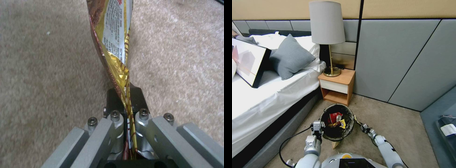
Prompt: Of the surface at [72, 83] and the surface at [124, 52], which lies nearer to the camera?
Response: surface at [124, 52]

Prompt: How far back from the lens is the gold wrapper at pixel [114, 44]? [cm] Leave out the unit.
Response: 13.4

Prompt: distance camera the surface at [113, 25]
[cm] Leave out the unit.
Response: 13.6

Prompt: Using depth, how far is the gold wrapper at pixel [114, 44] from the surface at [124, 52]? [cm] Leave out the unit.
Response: 1.3

